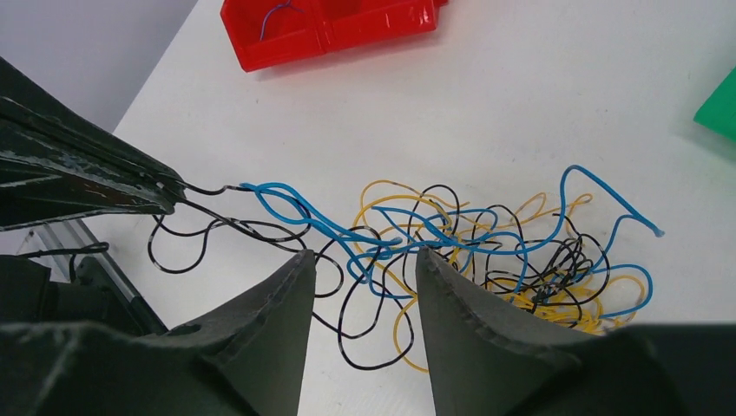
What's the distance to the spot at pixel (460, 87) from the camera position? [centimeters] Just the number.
33.4

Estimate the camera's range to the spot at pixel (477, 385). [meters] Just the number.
0.067

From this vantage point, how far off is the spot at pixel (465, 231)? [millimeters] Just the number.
287

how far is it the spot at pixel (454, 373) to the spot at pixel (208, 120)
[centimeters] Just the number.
50.0

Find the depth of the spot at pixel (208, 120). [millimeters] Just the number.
498

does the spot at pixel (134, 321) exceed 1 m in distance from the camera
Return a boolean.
False

